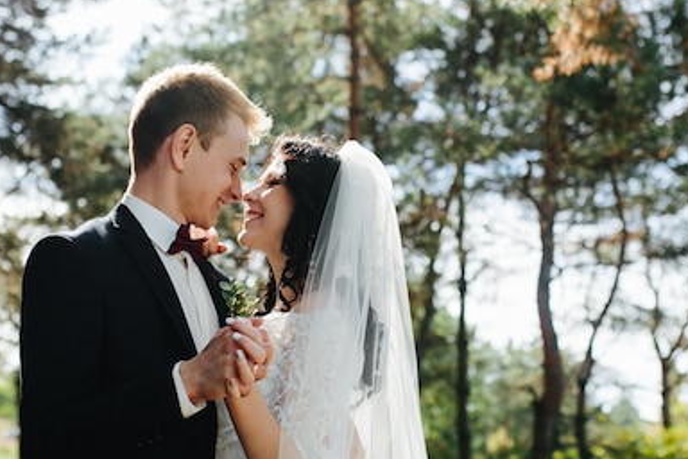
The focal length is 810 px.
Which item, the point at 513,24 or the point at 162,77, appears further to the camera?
the point at 513,24

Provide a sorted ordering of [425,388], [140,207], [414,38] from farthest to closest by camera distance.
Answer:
[425,388], [414,38], [140,207]

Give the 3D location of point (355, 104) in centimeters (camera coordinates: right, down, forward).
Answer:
(19, -200, 1317)

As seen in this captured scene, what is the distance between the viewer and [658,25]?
11.3 meters

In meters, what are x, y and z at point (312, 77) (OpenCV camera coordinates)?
(-0.52, -2.52, 13.67)

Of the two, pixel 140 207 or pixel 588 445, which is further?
pixel 588 445

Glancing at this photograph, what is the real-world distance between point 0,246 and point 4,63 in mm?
3446

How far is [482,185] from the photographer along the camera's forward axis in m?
14.8

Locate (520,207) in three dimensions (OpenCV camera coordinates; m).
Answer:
(3.40, -0.43, 15.61)

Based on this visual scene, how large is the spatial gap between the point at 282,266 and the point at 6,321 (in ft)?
83.9

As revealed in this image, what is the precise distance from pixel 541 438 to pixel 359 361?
33.8 ft

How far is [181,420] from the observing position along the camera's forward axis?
214 cm

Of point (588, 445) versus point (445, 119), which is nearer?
point (445, 119)

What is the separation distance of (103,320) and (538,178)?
1212 cm

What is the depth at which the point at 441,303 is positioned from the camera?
18652mm

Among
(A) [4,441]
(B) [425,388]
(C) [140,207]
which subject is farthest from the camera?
(A) [4,441]

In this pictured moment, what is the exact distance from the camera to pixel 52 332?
2.21 metres

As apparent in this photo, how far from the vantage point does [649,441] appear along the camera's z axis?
17.1 m

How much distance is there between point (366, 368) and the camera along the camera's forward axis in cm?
301

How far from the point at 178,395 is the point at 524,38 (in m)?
11.6

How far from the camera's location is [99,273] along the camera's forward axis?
2350mm

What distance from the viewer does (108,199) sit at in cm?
1379

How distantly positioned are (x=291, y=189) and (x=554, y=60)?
4191 millimetres
